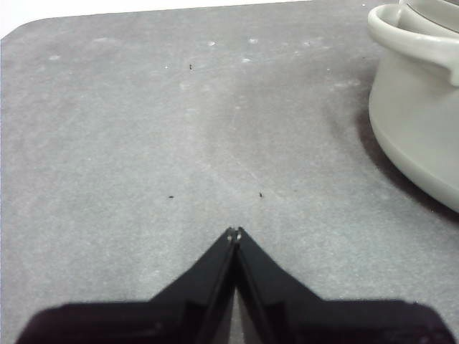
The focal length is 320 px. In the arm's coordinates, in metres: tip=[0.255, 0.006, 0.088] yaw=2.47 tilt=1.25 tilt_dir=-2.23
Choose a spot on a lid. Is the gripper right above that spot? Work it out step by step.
Lid: pixel (442, 12)
Going straight down, the gripper lands at: (240, 329)
Error right in the picture ≈ 0.120 m
Error up in the picture ≈ 0.112 m
Picture right, in the arm's axes = (cos(yaw), sin(yaw)) = (cos(2.47), sin(2.47)) = (-0.783, 0.622)
Picture up, in the arm's axes = (-sin(yaw), cos(yaw)) = (-0.622, -0.783)
Move = error right * picture right + error up * picture up = 0.120 * (-0.783, 0.622) + 0.112 * (-0.622, -0.783) = (-0.164, -0.013) m
New position = tip + move = (0.255, 0.006) + (-0.164, -0.013) = (0.091, -0.007) m
Length of the move = sqrt((-0.164)^2 + (-0.013)^2) = 0.165 m
Lined up (within 0.02 m)? 0.165 >= 0.02, so no
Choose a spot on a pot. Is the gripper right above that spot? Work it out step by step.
Pot: pixel (413, 105)
Going straight down, the gripper lands at: (240, 329)
Error right in the picture ≈ 0.119 m
Error up in the picture ≈ 0.109 m
Picture right, in the arm's axes = (cos(yaw), sin(yaw)) = (cos(2.47), sin(2.47)) = (-0.783, 0.622)
Picture up, in the arm's axes = (-sin(yaw), cos(yaw)) = (-0.622, -0.783)
Move = error right * picture right + error up * picture up = 0.119 * (-0.783, 0.622) + 0.109 * (-0.622, -0.783) = (-0.161, -0.011) m
New position = tip + move = (0.255, 0.006) + (-0.161, -0.011) = (0.094, -0.005) m
Length of the move = sqrt((-0.161)^2 + (-0.011)^2) = 0.161 m
Lined up (within 0.02 m)? 0.161 >= 0.02, so no
